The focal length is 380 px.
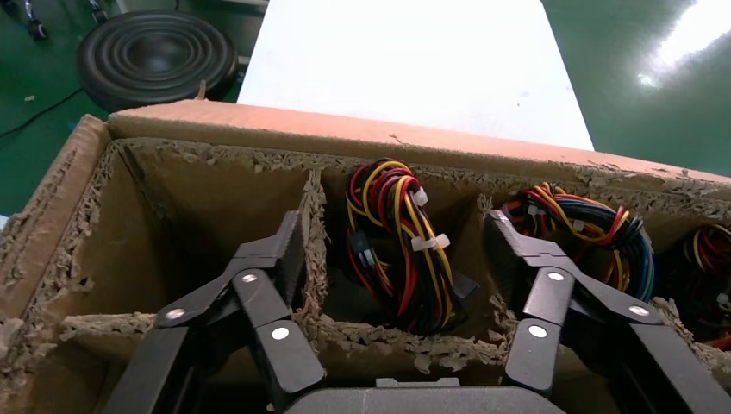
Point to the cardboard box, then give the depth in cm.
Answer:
(259, 129), 18.2 cm

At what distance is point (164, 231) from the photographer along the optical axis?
229 millimetres

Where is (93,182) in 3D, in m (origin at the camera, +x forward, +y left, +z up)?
(0.162, 0.119, 0.012)

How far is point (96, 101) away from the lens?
756 mm

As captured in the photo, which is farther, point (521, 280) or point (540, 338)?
point (521, 280)

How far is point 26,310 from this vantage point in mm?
130

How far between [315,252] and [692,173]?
238mm

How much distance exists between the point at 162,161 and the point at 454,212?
15.9 centimetres

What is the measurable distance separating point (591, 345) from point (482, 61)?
72.4cm

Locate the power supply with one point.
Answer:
(393,232)

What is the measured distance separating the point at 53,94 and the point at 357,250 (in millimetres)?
1711

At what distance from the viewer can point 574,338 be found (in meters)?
0.106

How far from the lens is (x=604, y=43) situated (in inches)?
83.71

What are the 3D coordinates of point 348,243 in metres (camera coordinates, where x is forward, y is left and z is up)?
(0.207, 0.011, -0.018)

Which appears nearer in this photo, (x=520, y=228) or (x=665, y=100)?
(x=520, y=228)

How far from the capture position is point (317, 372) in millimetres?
75

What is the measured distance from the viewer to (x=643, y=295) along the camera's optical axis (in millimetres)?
171

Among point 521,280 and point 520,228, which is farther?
point 520,228

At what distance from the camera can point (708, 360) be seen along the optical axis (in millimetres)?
174
